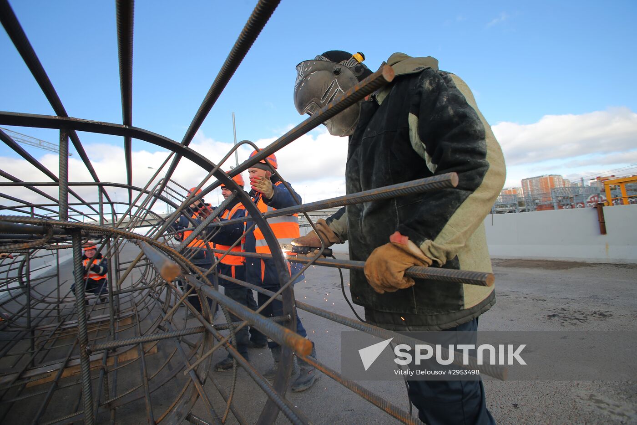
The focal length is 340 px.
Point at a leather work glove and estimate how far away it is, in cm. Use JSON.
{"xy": [393, 264], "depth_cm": 94.0}
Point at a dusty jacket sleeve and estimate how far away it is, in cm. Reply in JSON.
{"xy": [445, 154], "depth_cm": 98.3}
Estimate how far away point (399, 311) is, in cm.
118.1
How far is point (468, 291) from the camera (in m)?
1.084
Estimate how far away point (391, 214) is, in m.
1.207
